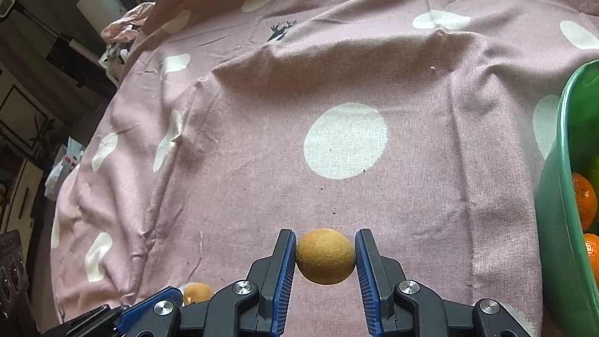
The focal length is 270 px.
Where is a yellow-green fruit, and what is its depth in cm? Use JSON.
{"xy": [324, 251], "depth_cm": 11.2}
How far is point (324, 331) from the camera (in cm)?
14.7
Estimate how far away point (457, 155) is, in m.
0.17
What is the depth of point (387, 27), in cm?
25.6
